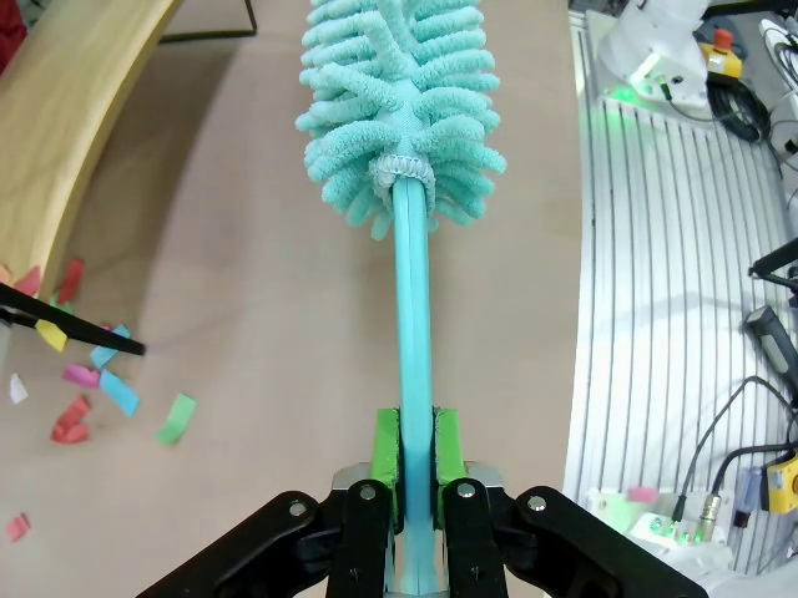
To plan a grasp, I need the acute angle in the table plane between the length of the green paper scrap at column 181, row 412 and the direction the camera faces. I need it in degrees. 23
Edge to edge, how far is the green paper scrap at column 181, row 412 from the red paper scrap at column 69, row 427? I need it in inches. 3
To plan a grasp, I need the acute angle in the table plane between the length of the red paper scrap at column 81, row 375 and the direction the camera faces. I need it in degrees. 87
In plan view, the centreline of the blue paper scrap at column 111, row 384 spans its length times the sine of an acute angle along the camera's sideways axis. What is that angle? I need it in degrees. 61
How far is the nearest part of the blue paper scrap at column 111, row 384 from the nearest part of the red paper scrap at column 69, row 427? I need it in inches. 1
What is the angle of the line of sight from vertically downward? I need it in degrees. 15
